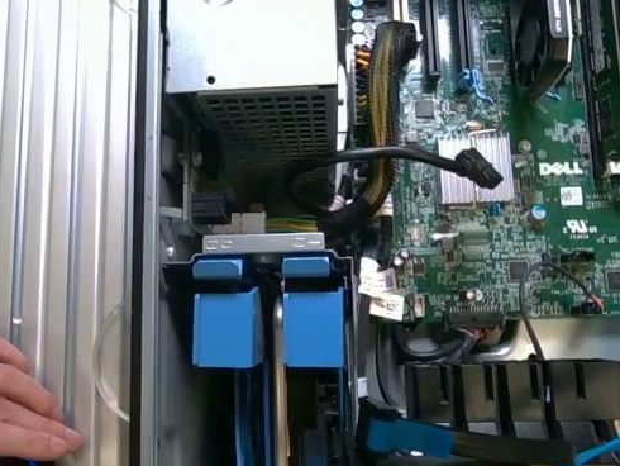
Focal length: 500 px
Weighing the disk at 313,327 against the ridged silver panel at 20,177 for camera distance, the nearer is the disk.
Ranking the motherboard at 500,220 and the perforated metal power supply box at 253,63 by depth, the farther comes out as the motherboard.
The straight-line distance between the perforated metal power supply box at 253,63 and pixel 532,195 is 21.3cm.
